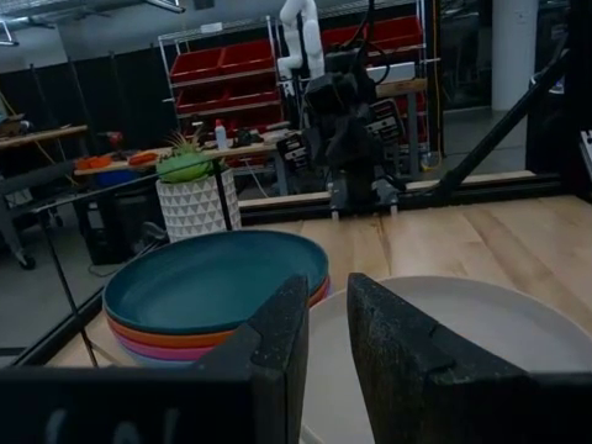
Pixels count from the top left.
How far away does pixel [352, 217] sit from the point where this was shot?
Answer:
757 millimeters
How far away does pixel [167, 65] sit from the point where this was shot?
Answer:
4506 millimeters
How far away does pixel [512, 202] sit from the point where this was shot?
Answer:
713 millimeters
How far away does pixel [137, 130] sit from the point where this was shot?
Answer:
4492 millimeters
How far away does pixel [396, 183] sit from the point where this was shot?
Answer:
780 millimeters
